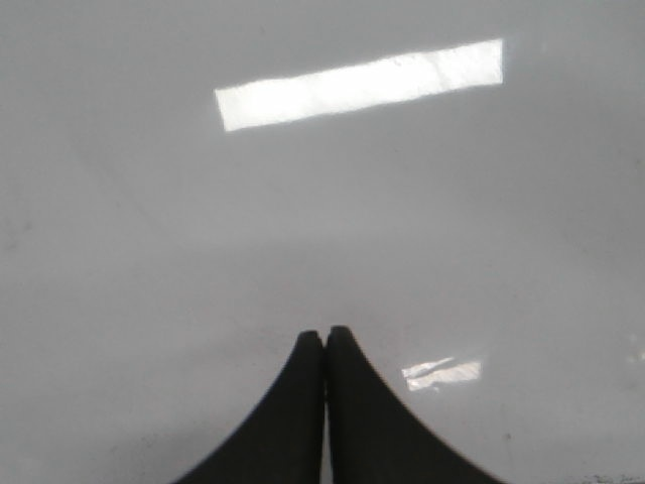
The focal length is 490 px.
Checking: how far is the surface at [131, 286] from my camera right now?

around 193 mm

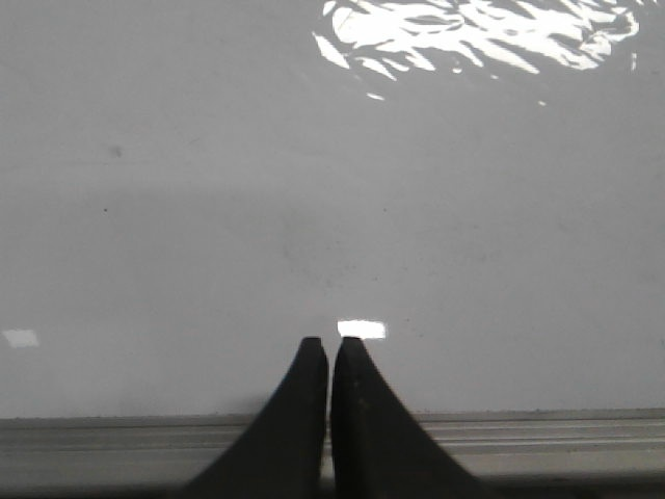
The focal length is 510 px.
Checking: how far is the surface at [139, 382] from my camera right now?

around 150 mm

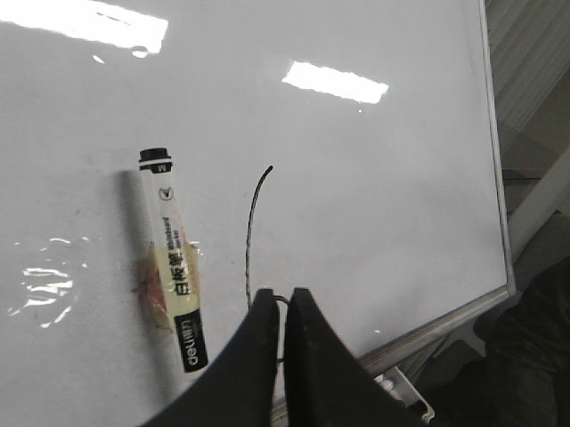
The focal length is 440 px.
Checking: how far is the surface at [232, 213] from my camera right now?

around 269 mm

